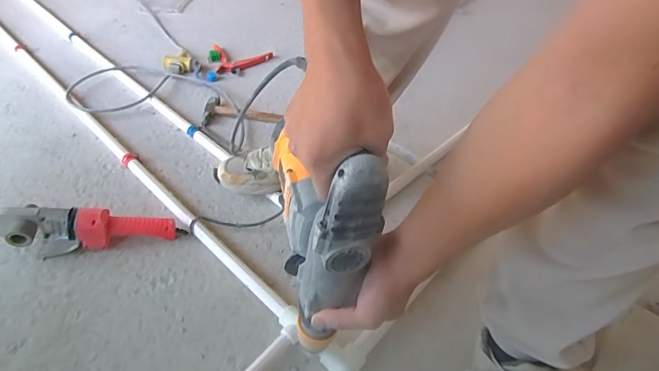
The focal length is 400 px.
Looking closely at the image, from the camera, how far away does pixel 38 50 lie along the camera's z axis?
116.6 centimetres

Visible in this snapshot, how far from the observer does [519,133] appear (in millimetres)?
303

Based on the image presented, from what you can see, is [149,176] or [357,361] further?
[149,176]

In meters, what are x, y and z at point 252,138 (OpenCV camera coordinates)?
(-0.194, -0.117, 0.974)

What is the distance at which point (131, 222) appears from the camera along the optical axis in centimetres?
68.6

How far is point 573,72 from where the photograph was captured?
0.27 m

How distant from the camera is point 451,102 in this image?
123.8 cm

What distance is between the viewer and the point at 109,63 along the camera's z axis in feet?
3.63

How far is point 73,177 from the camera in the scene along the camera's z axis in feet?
2.65

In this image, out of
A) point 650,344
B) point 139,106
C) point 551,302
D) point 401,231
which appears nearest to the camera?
point 401,231

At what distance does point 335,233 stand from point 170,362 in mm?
397

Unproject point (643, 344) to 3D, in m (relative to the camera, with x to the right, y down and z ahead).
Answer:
(0.504, 0.258, 0.725)

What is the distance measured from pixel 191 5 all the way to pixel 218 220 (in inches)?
44.72

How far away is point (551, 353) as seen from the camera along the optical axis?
0.49 metres

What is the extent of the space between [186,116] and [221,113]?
0.286 ft

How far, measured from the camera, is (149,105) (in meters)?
1.00

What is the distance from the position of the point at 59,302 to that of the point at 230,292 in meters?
0.28

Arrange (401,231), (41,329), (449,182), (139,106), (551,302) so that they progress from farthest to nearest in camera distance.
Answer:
(139,106), (41,329), (551,302), (401,231), (449,182)

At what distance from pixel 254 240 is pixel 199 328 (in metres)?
0.19

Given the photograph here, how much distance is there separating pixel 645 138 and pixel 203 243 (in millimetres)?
639

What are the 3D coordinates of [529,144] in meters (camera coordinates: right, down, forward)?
(0.139, -0.029, 0.299)

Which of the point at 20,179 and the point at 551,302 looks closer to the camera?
the point at 551,302

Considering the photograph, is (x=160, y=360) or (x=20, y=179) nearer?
(x=160, y=360)
